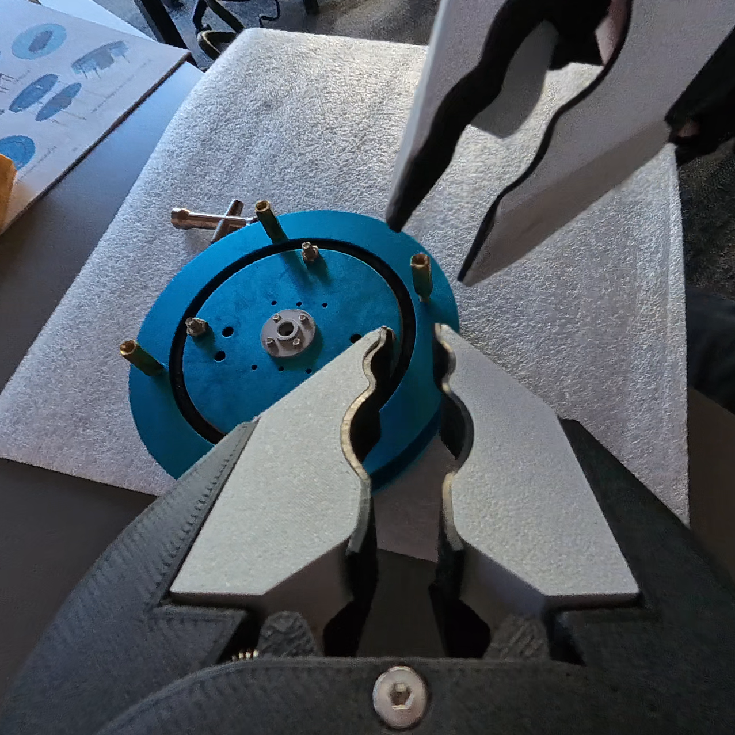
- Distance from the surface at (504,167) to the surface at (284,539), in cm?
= 20.7
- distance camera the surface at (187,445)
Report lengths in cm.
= 16.1
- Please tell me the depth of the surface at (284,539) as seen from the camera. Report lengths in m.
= 0.073
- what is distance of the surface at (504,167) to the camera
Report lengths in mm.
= 219
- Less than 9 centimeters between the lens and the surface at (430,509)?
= Nope.
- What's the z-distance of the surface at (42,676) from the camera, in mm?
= 60
